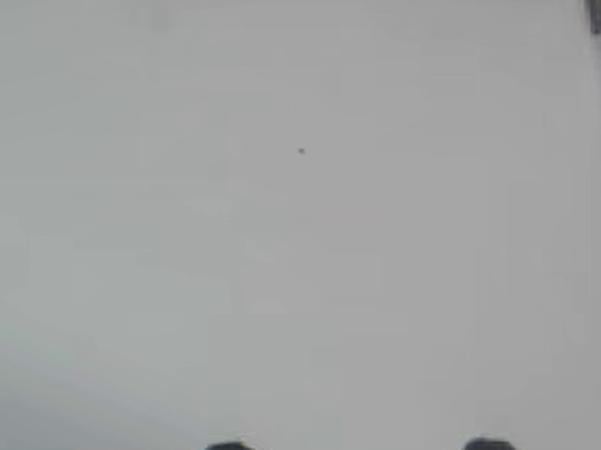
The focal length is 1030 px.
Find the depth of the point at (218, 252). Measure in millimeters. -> 335 mm.
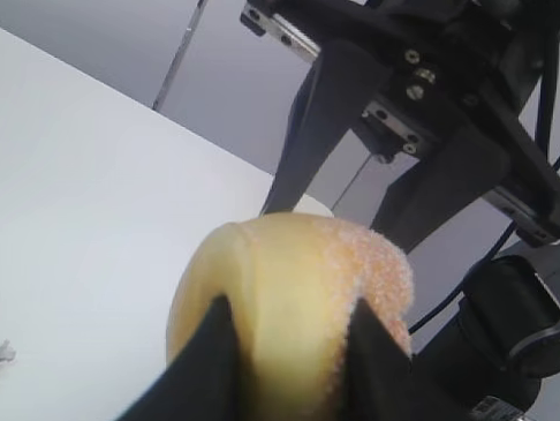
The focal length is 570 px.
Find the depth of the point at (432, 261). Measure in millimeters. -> 1015 mm.
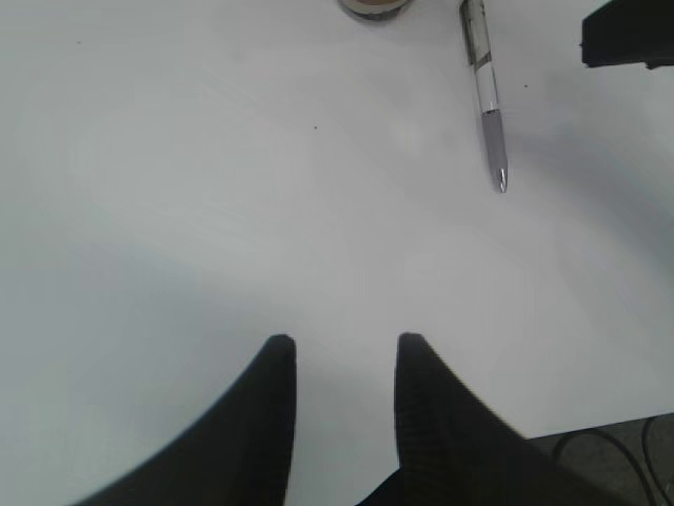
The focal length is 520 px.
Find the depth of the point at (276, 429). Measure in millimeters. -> 92 mm.
